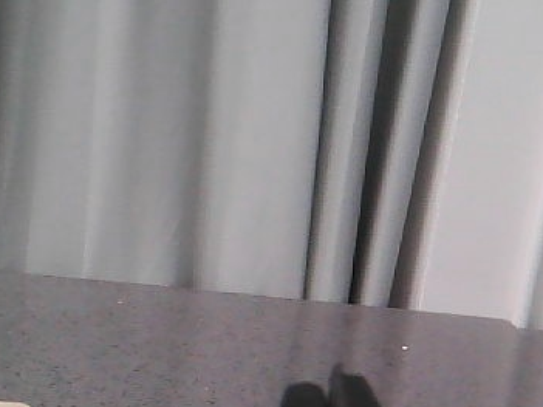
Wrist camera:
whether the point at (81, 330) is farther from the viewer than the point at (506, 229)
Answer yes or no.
no
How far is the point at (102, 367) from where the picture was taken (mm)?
The camera is 597 millimetres from the point at (102, 367).
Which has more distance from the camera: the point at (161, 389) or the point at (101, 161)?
The point at (101, 161) sits farther back.
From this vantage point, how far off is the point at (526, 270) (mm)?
Looks like 835 millimetres.
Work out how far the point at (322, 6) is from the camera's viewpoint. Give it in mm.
I'd estimate 760 millimetres.
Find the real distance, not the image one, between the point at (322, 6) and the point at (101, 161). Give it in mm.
Close to 271 millimetres.
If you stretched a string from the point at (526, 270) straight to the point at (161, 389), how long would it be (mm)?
458 millimetres or so.
